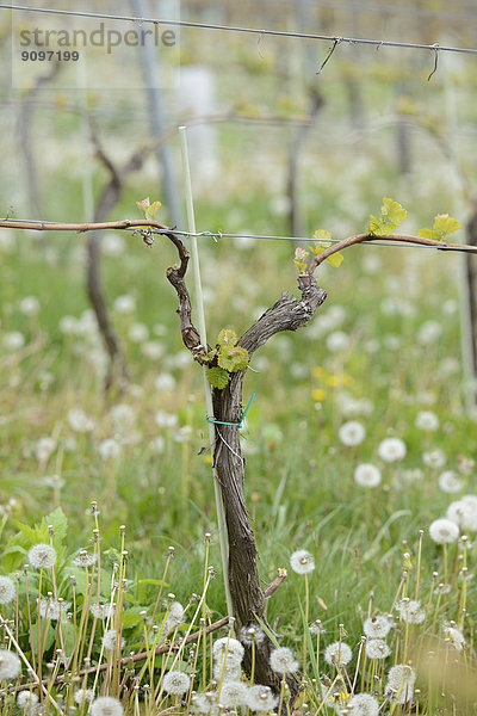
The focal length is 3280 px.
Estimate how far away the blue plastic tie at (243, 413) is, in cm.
525.4
